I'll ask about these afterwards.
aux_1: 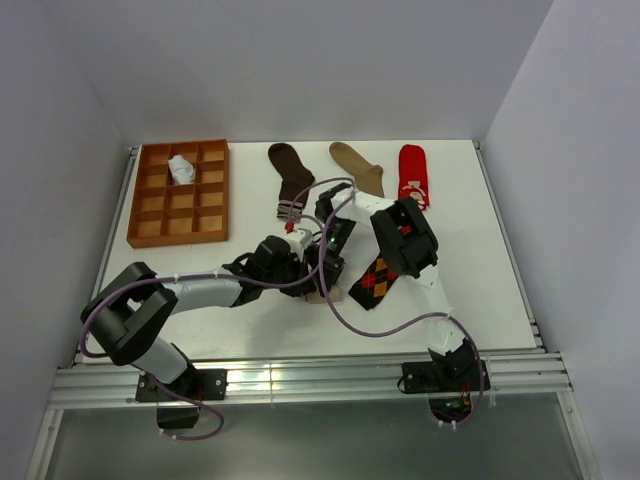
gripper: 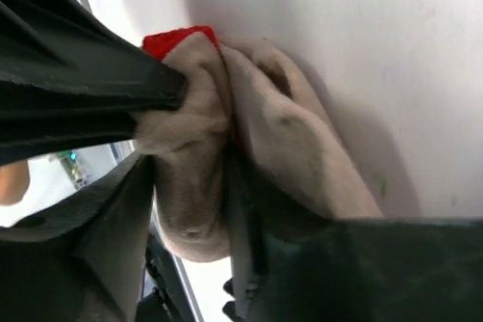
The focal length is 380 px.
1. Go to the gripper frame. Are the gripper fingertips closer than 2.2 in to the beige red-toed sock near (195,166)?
Yes.
